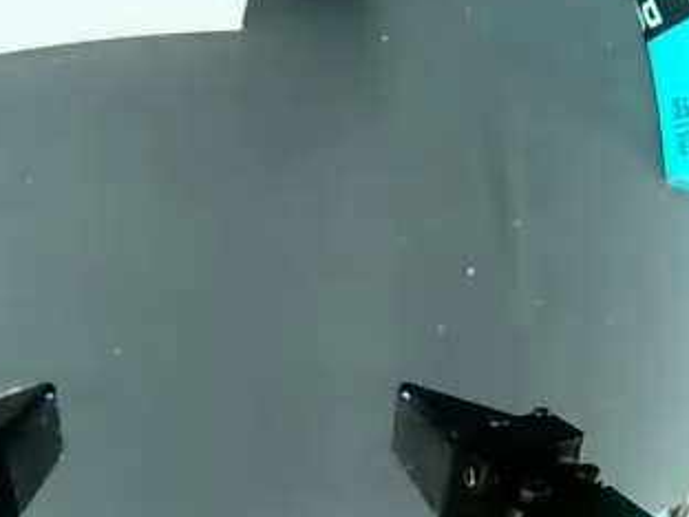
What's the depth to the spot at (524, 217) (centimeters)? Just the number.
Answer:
28.6
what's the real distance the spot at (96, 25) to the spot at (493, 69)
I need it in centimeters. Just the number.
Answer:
23.4
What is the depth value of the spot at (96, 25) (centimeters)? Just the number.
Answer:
17.9
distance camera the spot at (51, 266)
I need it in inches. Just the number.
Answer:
7.7
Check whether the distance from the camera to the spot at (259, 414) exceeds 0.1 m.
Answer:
Yep.
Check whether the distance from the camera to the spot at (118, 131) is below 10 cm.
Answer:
Nope.
